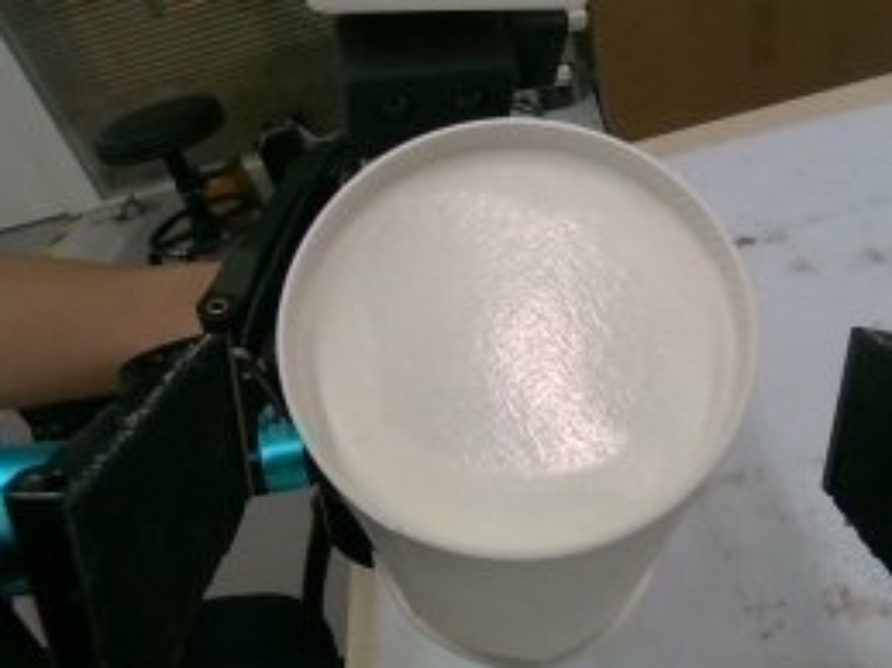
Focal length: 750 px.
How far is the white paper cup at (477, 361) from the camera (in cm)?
9.2
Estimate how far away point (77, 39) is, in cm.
262.6
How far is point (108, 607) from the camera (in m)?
0.071
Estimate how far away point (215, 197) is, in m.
2.343
